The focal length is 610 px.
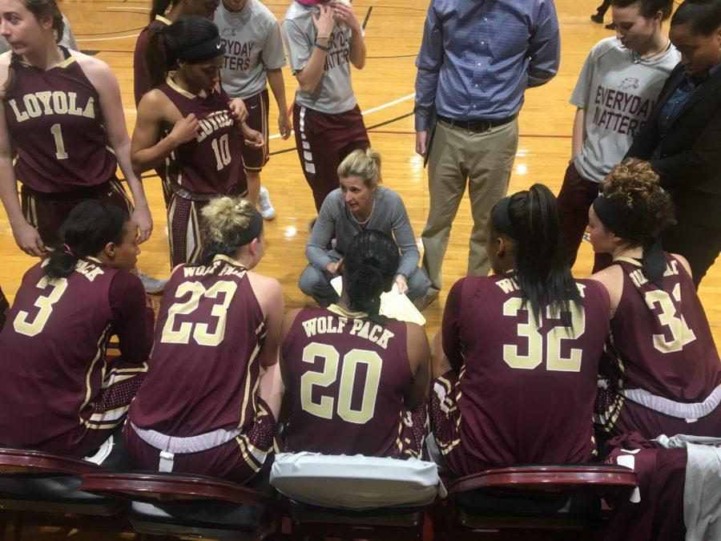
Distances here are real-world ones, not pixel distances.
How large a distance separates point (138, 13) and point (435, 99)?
9792mm

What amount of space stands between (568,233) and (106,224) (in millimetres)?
2632

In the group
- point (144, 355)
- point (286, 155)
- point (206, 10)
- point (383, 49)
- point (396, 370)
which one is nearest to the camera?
point (396, 370)

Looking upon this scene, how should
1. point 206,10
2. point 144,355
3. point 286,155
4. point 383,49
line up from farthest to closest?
point 383,49, point 286,155, point 206,10, point 144,355

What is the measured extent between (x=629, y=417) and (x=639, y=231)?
2.32 feet

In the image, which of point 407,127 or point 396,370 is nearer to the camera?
point 396,370

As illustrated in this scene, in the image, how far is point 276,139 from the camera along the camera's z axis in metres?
6.39

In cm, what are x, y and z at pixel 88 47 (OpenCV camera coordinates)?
(-409, -335, 917)

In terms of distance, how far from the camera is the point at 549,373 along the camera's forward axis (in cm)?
203

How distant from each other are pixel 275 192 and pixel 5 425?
3495mm

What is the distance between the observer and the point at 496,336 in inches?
81.7

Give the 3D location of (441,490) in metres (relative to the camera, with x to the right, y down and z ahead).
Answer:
(0.27, 0.75, 2.07)

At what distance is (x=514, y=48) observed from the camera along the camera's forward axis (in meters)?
3.33

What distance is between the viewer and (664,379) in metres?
2.18

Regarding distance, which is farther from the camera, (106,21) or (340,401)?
(106,21)

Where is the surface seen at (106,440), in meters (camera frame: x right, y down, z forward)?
(-0.96, 0.65, 2.32)

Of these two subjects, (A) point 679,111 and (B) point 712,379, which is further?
(A) point 679,111

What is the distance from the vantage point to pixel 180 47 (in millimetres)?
2674

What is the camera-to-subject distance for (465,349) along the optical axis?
2221 mm

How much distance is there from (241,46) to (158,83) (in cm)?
104

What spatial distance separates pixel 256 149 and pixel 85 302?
2274 mm

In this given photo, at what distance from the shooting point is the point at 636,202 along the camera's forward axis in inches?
92.8

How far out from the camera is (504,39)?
130 inches
